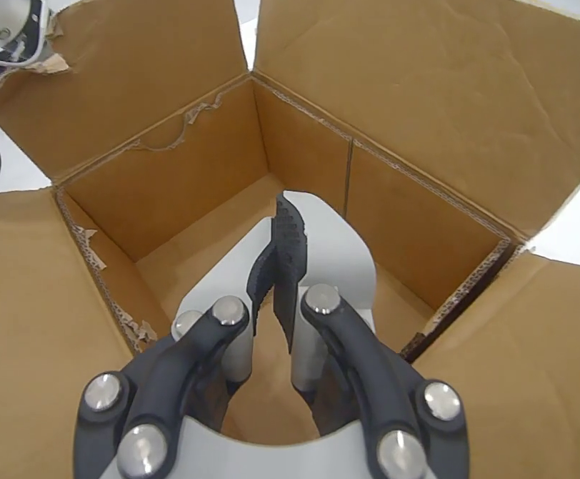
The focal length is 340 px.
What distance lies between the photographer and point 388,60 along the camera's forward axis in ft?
0.812

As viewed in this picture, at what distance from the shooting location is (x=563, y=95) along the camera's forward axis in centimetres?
17.7

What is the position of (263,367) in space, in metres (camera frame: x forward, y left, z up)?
(0.352, 0.031, -0.131)

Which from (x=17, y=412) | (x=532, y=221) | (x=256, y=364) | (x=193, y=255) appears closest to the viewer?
(x=17, y=412)

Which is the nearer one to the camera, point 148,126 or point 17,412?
point 17,412

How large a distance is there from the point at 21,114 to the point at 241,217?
25.4cm

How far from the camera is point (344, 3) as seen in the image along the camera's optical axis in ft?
0.841

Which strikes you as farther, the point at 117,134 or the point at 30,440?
the point at 117,134

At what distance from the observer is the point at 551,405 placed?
0.146m

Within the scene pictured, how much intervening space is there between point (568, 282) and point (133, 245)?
1.338 feet

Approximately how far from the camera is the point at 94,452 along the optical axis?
2.50 inches

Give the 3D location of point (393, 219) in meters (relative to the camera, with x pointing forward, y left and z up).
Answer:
(0.320, -0.092, 0.017)

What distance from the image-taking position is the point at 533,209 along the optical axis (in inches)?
8.25

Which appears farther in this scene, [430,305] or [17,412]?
[430,305]

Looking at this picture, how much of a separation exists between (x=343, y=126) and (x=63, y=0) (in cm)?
322.1

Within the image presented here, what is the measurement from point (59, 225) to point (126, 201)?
0.348ft

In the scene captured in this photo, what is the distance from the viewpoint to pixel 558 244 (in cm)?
39.0

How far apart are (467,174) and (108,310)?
256 mm

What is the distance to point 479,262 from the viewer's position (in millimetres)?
258

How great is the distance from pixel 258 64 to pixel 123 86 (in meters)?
0.144

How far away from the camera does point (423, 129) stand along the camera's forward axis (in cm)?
24.7

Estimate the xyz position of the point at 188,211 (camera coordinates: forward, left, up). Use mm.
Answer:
(427, 133, 33)

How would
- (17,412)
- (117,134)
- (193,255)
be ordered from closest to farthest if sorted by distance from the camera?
(17,412)
(117,134)
(193,255)
